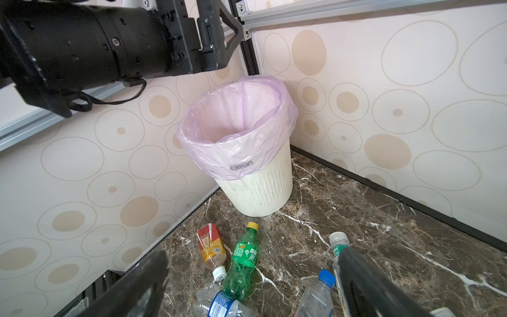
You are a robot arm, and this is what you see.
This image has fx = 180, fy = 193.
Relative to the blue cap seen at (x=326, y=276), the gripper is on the left.
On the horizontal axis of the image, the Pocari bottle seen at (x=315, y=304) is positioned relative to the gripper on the right.
